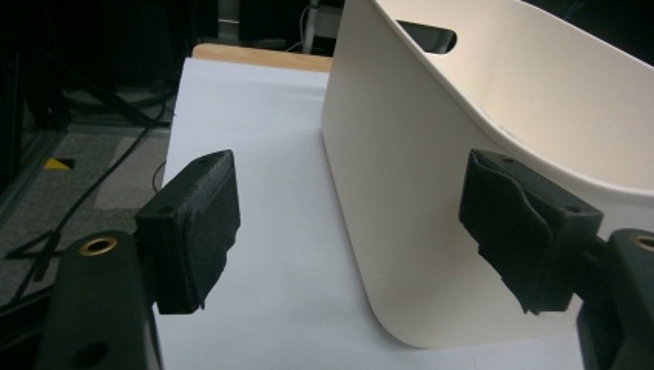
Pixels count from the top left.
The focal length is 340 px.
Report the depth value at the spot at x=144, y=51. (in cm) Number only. 133.0
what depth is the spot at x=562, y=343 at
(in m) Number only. 0.226
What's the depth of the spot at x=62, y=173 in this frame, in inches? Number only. 41.5
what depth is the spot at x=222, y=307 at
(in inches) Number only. 7.7
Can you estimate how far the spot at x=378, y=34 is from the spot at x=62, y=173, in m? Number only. 1.225
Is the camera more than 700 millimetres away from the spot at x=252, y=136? nope
